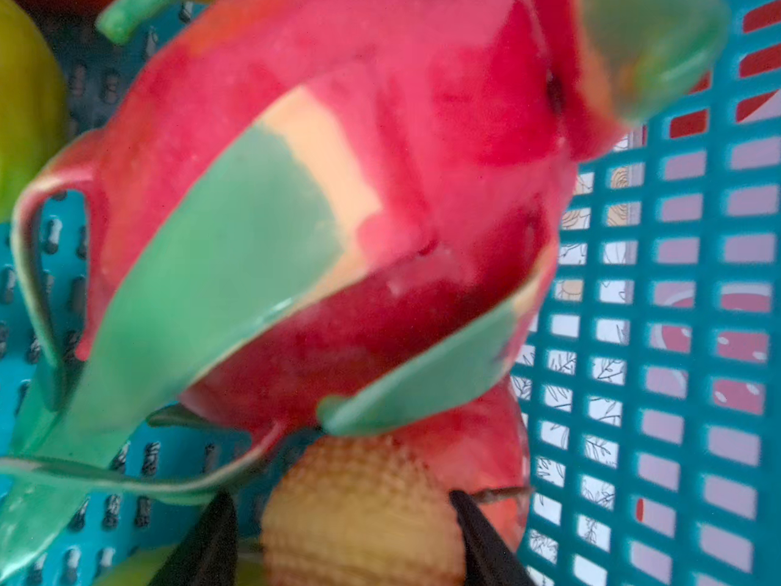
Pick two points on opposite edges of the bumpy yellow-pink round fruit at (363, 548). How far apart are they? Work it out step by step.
Real size ≈ 3.8 cm
Edge pixels: (264, 548), (463, 548)
Size in pixels = 463 - 264 = 199 px
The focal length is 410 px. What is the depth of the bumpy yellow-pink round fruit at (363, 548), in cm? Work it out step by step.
Distance from the camera = focal length × real size / size in pixels = 410 × 3.8 / 199 = 7.8 cm
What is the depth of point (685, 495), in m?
0.099
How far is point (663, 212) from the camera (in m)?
0.111
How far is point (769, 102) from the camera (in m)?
0.095
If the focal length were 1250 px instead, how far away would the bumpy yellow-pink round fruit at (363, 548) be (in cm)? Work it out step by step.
Distance from the camera = focal length × real size / size in pixels = 1250 × 3.8 / 199 = 23.9 cm
